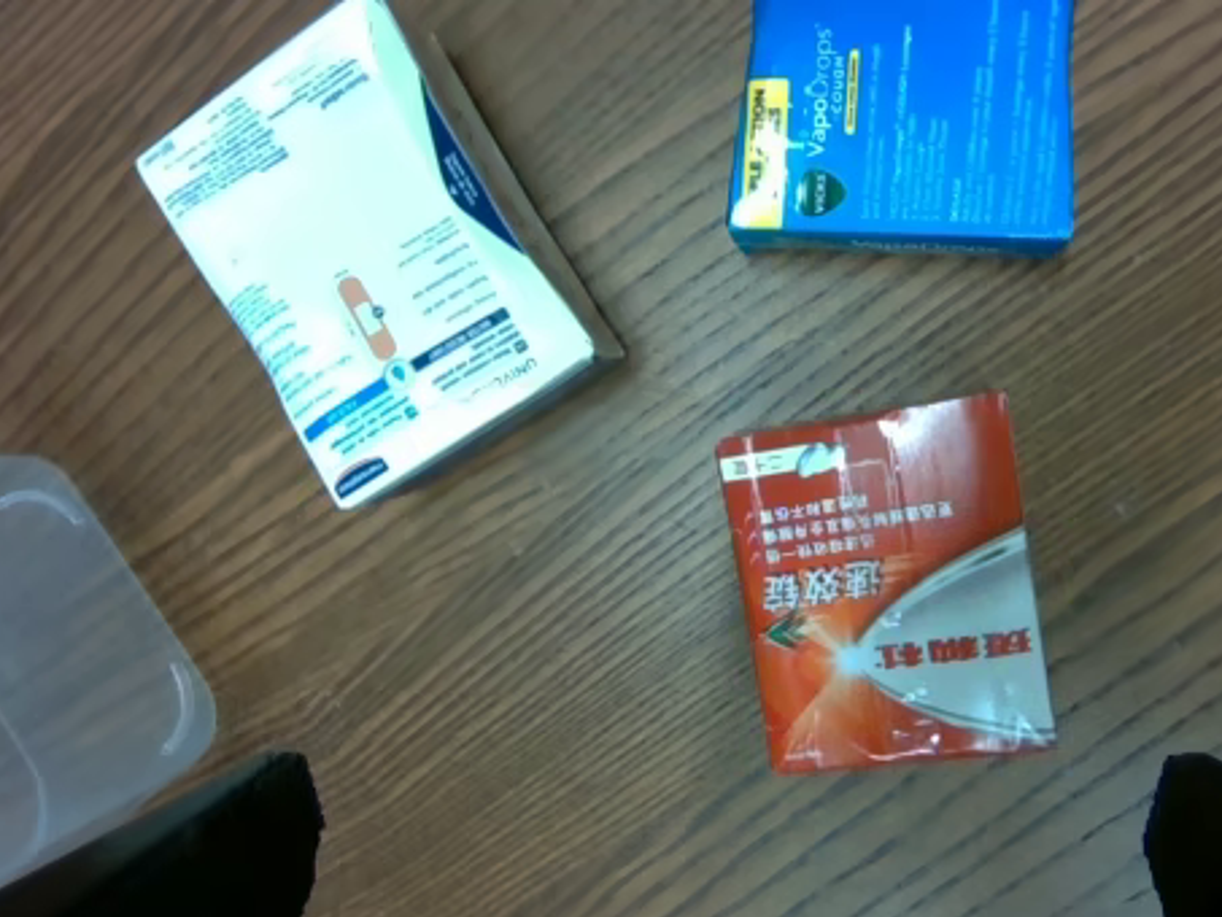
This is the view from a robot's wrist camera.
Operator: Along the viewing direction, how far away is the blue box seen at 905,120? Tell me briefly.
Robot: The distance from the camera to the blue box seen at 905,120 is 204 millimeters.
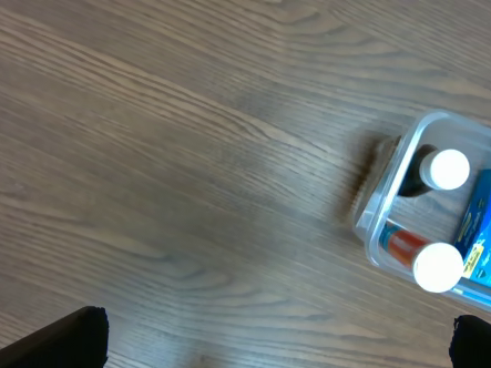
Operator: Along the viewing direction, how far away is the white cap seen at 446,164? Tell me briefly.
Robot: The distance from the camera to the white cap seen at 446,164 is 259 millimeters.
